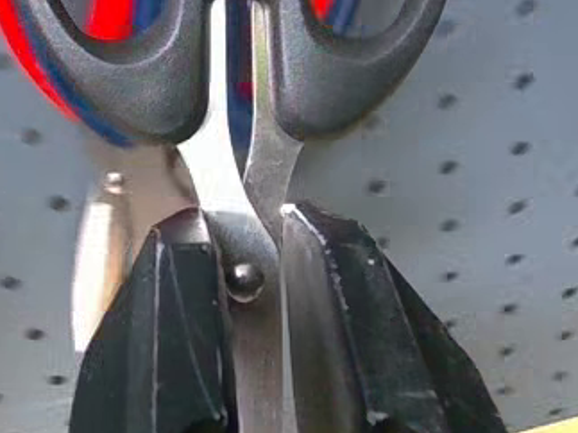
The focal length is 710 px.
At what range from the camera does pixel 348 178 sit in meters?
0.225

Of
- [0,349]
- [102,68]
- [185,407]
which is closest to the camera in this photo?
[185,407]

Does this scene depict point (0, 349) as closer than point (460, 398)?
No

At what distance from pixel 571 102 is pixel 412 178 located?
5.3cm

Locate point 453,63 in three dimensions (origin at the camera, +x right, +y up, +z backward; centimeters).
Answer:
(4.7, 4.4, -20.9)

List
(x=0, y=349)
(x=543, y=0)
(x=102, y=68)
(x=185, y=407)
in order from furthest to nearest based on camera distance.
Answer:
(x=0, y=349) > (x=543, y=0) > (x=102, y=68) > (x=185, y=407)

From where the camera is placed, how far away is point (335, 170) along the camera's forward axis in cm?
22.1

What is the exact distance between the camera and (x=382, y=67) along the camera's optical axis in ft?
0.324

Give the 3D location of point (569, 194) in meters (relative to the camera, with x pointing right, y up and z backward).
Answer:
(0.093, 0.008, -0.251)

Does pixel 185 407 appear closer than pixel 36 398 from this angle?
Yes

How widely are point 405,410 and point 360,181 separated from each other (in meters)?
0.160

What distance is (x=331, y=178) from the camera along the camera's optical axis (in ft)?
0.732

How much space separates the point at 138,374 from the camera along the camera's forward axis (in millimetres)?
68

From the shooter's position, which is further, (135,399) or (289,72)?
(289,72)

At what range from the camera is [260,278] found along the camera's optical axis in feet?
0.339

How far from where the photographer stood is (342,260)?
0.280 ft

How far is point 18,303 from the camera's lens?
0.225 metres

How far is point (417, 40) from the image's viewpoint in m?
0.104

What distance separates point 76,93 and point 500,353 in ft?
0.789

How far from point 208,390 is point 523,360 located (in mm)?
257

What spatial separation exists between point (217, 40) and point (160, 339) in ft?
0.140

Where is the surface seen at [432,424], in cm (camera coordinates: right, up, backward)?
(1.3, -1.9, -6.9)

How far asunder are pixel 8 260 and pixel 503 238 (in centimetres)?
16.6
